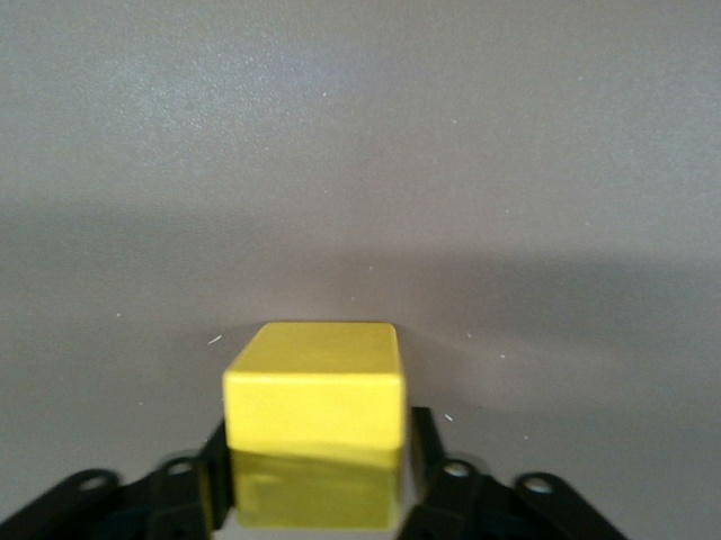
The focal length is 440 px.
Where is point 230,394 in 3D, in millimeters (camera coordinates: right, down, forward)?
(-37, 34, 122)

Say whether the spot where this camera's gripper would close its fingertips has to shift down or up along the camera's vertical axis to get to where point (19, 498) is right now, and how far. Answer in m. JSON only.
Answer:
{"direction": "down", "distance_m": 0.039}

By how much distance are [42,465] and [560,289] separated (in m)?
0.224

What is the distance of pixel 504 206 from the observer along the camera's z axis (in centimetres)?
15.3

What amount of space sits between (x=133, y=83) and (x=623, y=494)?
0.795 ft

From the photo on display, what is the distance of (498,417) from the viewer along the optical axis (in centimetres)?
16.9

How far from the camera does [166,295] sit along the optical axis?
0.546 feet

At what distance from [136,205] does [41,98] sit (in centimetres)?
4.9

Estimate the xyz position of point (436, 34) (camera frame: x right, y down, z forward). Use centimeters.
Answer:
(2.4, -7.9, 14.3)

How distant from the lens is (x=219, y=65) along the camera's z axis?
0.489 ft

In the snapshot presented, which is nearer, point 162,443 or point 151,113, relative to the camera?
point 151,113

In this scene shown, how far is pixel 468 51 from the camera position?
0.472 feet

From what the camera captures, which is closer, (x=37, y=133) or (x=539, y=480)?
(x=539, y=480)

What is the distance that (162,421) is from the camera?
0.581ft

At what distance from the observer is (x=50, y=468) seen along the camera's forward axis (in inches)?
7.26

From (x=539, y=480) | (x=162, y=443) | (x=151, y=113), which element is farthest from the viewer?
(x=162, y=443)

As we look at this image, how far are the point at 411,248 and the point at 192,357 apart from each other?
0.314 feet

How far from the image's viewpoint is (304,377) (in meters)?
0.122

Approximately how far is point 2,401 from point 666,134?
0.273 metres

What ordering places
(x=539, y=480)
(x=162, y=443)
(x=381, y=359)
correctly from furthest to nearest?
(x=162, y=443)
(x=381, y=359)
(x=539, y=480)

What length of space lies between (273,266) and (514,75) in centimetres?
10.7

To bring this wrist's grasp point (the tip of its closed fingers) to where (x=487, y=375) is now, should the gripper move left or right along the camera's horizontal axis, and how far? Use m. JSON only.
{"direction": "right", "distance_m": 0.058}

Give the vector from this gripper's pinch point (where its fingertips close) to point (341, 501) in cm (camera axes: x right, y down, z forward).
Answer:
(0.5, 0.7, -3.7)

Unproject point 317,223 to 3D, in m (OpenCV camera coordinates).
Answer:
(-0.017, -0.018, 0.158)

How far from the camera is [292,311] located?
6.50 inches

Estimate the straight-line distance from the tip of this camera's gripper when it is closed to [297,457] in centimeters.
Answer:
4.1

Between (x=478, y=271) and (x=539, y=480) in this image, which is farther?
(x=478, y=271)
